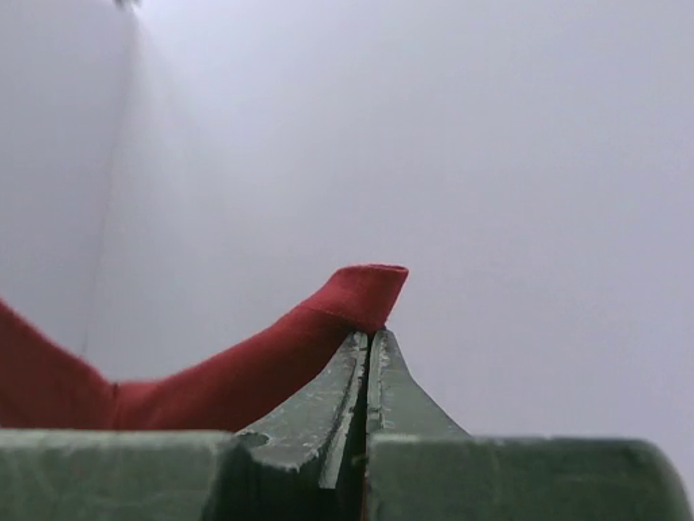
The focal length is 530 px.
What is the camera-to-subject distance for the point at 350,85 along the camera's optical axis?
757mm

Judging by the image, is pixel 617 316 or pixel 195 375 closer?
pixel 195 375

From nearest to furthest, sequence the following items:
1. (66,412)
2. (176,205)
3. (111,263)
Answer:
(66,412)
(176,205)
(111,263)

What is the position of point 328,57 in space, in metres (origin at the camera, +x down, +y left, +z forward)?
(-0.290, 0.025, 0.771)

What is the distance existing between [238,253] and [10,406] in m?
0.687

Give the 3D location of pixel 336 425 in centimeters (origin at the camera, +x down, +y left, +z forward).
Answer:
(2.6, 0.2, 8.2)

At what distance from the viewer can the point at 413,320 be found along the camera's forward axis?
74.9cm

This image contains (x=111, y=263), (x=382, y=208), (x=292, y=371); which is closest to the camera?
(x=292, y=371)

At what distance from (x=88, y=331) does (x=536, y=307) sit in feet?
2.997

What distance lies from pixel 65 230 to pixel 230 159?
1.201 feet

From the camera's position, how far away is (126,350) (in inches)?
42.72

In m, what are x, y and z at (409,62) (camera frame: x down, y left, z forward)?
(-0.263, -0.084, 0.707)

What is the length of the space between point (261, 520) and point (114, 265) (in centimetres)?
112.2

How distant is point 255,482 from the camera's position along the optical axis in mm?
40

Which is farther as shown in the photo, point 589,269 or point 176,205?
point 176,205

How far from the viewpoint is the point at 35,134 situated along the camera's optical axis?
35.87 inches

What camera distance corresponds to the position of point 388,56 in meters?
0.723

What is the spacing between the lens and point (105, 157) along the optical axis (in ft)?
3.388

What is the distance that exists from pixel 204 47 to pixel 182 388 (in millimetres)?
816

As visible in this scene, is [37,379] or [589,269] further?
[589,269]

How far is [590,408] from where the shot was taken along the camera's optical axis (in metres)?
0.642

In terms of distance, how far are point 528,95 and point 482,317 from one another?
28.8 cm

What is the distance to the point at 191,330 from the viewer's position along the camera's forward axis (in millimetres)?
984
